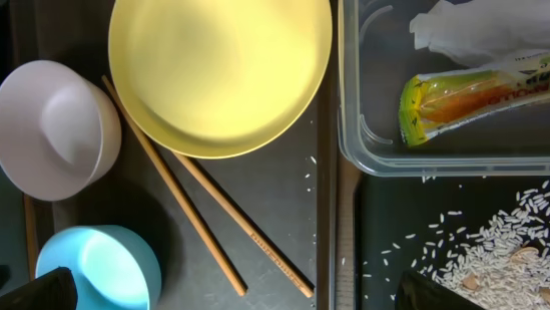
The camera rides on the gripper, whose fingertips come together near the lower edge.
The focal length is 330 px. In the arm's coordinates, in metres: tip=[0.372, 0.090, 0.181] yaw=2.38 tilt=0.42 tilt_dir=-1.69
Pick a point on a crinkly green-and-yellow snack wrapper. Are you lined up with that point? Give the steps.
Crinkly green-and-yellow snack wrapper: at (451, 98)
Going straight down, the gripper lands at: (289, 199)
Error right in the image ≈ 0.109 m
Error up in the image ≈ 0.077 m
Image right, in the arm's axes = (cos(yaw), sin(yaw)) = (cos(2.38), sin(2.38)) = (-0.724, 0.690)
Image up, in the arm's axes = (-sin(yaw), cos(yaw)) = (-0.690, -0.724)
Move = error right × image right + error up × image up = 0.109 × (-0.724, 0.690) + 0.077 × (-0.690, -0.724) = (-0.132, 0.019) m
New position = tip + move = (0.372, 0.090) + (-0.132, 0.019) = (0.240, 0.109) m
Distance to move = √((-0.132)² + 0.019²) = 0.133 m
Lined up (within 0.02 m)? 0.133 ≥ 0.02, so no
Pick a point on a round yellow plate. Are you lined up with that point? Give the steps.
Round yellow plate: at (219, 60)
Going straight down, the gripper lands at: (289, 199)
Error right in the image ≈ -0.060 m
Error up in the image ≈ 0.117 m
Image right, in the arm's axes = (cos(yaw), sin(yaw)) = (cos(2.38), sin(2.38)) = (-0.724, 0.690)
Image up, in the arm's axes = (-sin(yaw), cos(yaw)) = (-0.690, -0.724)
Move = error right × image right + error up × image up = -0.060 × (-0.724, 0.690) + 0.117 × (-0.690, -0.724) = (-0.037, -0.126) m
New position = tip + move = (0.372, 0.090) + (-0.037, -0.126) = (0.335, -0.036) m
Distance to move = √((-0.037)² + (-0.126)²) = 0.131 m
Lined up (within 0.02 m)? 0.131 ≥ 0.02, so no
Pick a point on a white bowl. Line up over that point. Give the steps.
White bowl: at (55, 118)
Going straight down, the gripper lands at: (289, 199)
Error right in the image ≈ -0.233 m
Error up in the image ≈ 0.072 m
Image right, in the arm's axes = (cos(yaw), sin(yaw)) = (cos(2.38), sin(2.38)) = (-0.724, 0.690)
Image up, in the arm's axes = (-sin(yaw), cos(yaw)) = (-0.690, -0.724)
Move = error right × image right + error up × image up = -0.233 × (-0.724, 0.690) + 0.072 × (-0.690, -0.724) = (0.119, -0.213) m
New position = tip + move = (0.372, 0.090) + (0.119, -0.213) = (0.491, -0.123) m
Distance to move = √(0.119² + (-0.213)²) = 0.244 m
Lined up to begin with (within 0.02 m)? 0.244 ≥ 0.02, so no
